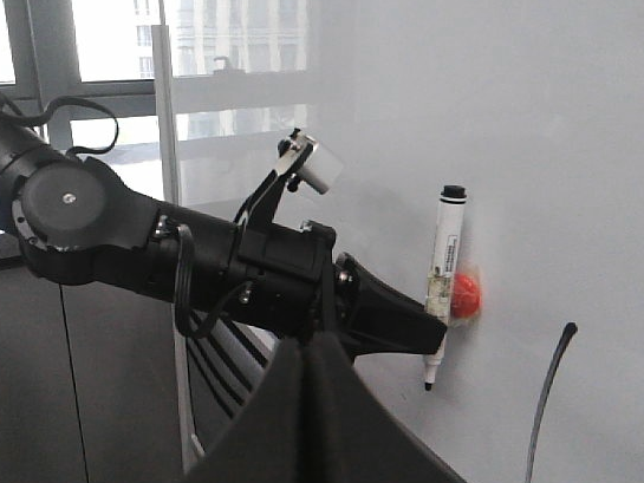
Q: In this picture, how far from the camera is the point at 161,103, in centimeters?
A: approx. 90.2 centimeters
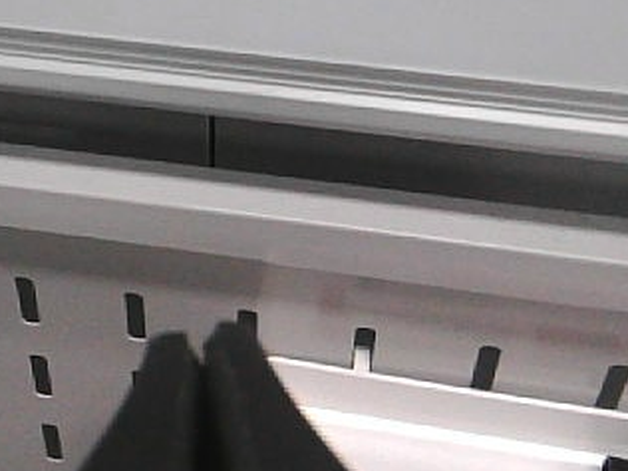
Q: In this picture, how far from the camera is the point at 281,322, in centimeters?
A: approx. 34.4 centimeters
